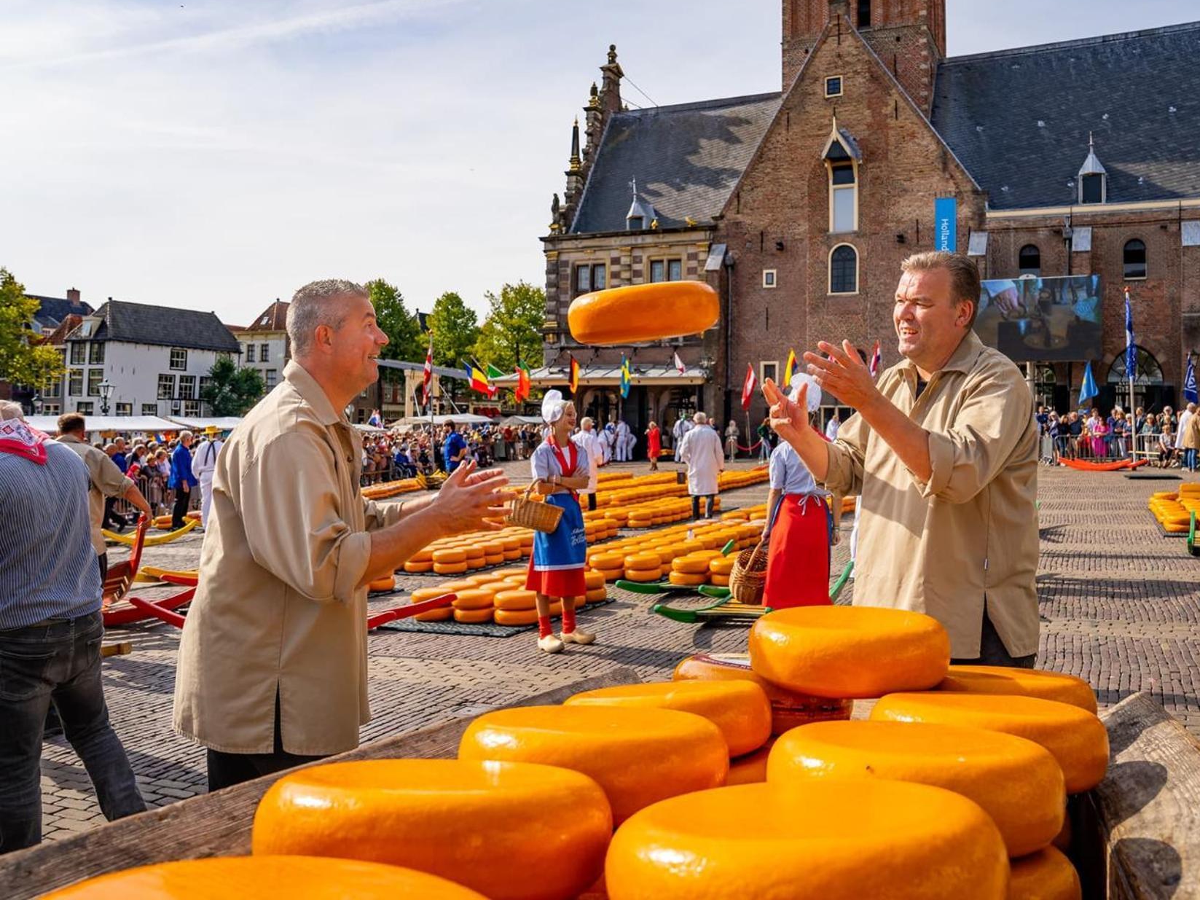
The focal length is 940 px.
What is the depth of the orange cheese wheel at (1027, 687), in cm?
203.5
